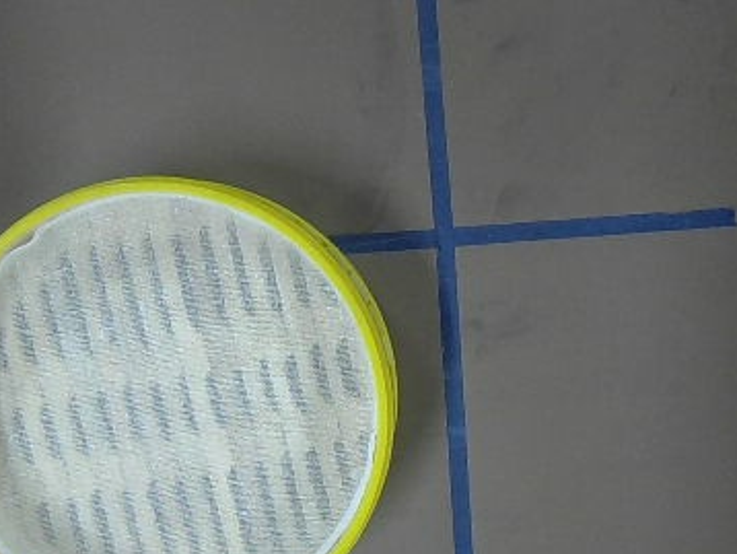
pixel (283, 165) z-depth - 50.0 cm.
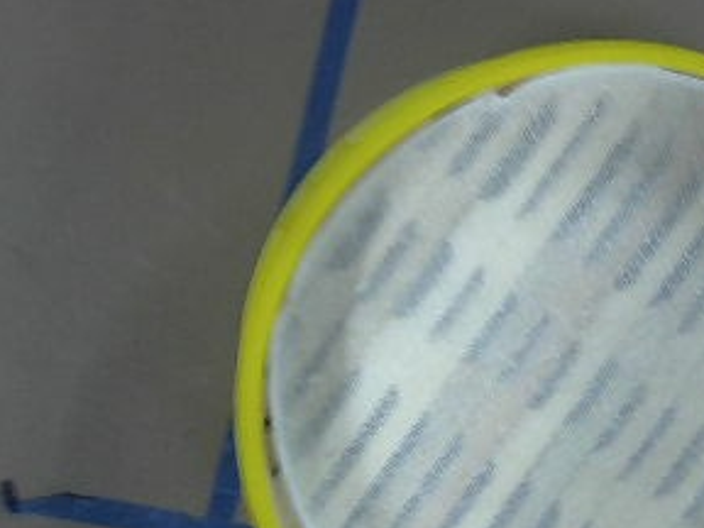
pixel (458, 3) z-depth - 39.3 cm.
